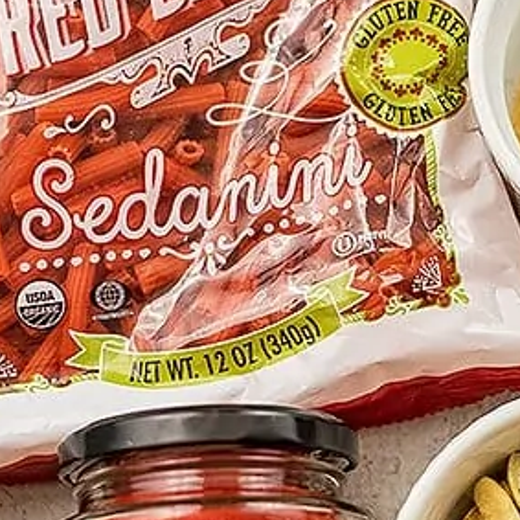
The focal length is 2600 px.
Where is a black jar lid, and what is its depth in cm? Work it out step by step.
Location: (212, 430)
Edge pixels: (61, 445), (351, 430)
Apparent span = √((351 - 61)² + (445 - 430)²) = 290 px
Real span ≈ 6.2 cm
Depth = focal length × real span / apparent span = 2600 × 6.2 / 290 = 55.6 cm
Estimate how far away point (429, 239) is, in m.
0.623
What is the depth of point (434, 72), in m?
0.628
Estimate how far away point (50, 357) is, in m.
0.613
